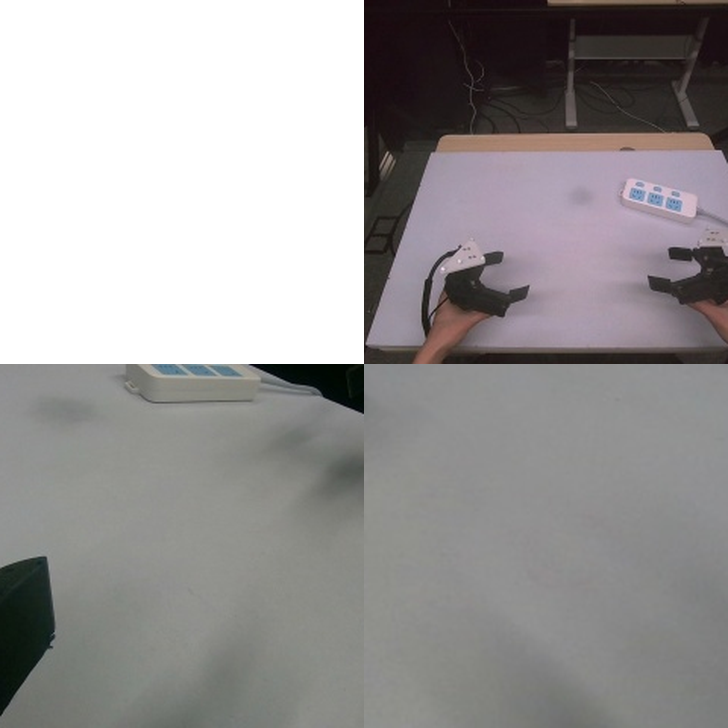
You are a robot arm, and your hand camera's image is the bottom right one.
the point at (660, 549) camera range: 21 cm.
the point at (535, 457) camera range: 26 cm.
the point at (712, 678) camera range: 18 cm.
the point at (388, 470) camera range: 29 cm.
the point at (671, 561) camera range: 21 cm.
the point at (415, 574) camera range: 23 cm.
